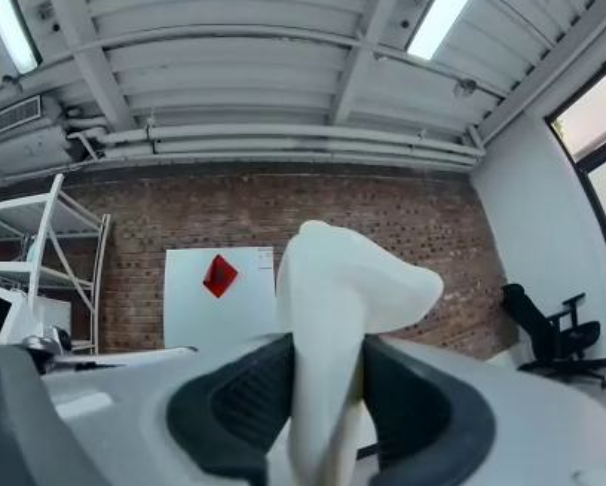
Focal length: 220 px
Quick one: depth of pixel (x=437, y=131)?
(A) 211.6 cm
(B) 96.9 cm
(A)
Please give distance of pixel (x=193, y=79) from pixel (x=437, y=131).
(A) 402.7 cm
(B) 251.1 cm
(B)
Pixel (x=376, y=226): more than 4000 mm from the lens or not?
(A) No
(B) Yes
(A)
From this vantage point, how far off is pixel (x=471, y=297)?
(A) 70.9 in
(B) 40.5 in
(A)
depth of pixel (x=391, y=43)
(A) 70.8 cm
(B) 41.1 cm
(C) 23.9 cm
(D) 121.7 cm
(D)
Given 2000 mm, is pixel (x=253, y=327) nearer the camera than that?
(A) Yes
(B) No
(A)
